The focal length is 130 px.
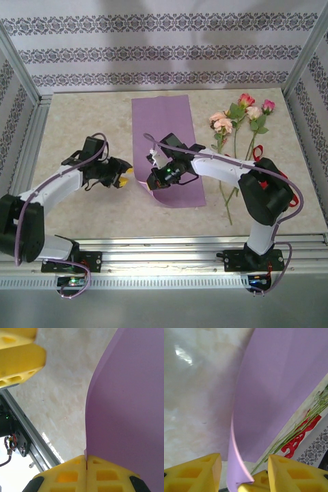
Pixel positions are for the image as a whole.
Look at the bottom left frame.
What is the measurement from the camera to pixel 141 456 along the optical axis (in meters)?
0.14

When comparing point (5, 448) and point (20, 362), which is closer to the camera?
point (20, 362)

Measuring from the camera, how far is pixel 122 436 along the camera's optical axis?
0.512 feet

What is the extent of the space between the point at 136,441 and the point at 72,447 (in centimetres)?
11.2

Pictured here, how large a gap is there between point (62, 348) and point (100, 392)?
9.4cm

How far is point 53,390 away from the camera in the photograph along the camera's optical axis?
0.766ft

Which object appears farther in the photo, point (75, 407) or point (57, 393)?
point (57, 393)

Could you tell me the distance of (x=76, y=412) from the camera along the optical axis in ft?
0.67

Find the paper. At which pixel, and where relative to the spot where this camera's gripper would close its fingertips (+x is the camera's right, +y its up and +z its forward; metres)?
[140, 396], offset (0.056, 0.050, 0.042)

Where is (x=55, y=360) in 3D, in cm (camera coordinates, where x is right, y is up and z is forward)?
(-4.2, 7.9, 21.6)

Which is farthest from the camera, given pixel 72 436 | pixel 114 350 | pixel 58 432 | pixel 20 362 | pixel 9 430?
pixel 9 430

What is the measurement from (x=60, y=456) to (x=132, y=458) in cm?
14.6

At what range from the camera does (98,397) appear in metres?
0.17

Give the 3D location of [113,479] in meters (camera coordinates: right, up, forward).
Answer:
(0.017, -0.036, 0.069)

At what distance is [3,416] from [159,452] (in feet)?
1.20

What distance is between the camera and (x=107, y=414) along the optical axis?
0.542ft

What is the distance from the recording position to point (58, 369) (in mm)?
216

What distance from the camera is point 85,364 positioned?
6.98 inches
